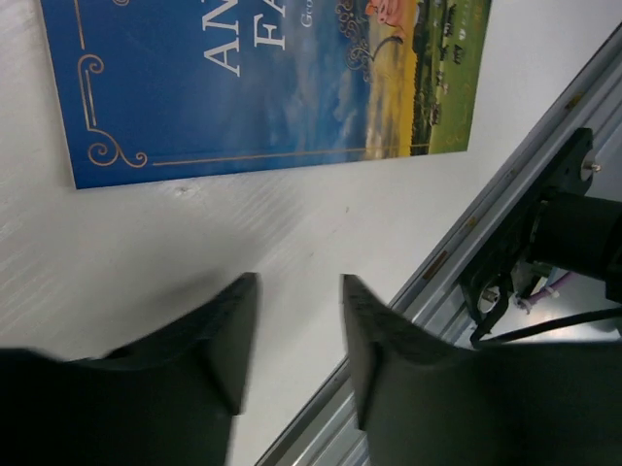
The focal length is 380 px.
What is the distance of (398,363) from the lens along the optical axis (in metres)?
0.061

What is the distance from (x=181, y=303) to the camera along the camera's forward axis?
154 millimetres

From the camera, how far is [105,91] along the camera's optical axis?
116mm

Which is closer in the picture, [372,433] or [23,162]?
[372,433]

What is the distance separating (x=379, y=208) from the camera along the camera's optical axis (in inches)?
8.18

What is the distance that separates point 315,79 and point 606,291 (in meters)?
0.254

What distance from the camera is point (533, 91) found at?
267 millimetres

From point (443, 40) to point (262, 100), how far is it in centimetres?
11.2

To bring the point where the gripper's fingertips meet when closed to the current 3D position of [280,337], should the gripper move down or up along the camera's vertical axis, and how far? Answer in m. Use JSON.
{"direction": "down", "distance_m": 0.034}

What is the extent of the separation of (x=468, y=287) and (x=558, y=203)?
0.326 feet

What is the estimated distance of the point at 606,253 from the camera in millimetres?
264

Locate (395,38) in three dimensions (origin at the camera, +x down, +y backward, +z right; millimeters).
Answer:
(-94, -177, 38)

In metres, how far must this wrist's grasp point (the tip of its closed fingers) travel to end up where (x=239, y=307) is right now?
0.041

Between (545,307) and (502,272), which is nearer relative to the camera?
(502,272)

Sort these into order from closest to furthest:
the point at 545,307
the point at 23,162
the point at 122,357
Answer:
the point at 122,357 → the point at 23,162 → the point at 545,307

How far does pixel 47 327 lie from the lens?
0.126m

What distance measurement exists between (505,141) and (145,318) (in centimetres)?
25.4

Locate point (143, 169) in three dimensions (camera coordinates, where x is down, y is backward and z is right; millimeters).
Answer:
(-24, -129, -58)

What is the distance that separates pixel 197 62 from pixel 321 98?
5.5 cm

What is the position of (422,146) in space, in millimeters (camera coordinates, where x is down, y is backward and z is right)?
(-52, -213, 61)

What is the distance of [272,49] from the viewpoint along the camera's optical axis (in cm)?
14.4

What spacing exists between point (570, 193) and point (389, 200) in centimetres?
18.7

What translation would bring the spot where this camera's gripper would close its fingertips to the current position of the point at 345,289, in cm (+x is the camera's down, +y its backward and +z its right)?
(0.2, 1.5, 1.7)

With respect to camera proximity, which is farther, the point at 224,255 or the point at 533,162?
the point at 533,162

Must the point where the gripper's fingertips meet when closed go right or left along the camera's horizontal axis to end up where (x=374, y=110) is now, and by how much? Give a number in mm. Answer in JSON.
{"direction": "right", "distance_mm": 35}

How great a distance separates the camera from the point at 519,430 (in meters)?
0.030

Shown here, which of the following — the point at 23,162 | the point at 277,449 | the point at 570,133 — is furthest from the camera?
the point at 570,133
